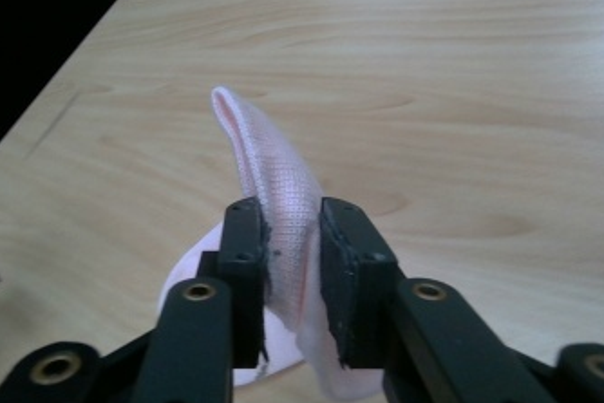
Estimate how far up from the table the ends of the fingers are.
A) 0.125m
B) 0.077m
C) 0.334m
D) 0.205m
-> B)
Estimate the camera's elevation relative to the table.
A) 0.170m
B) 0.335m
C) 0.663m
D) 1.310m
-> A)
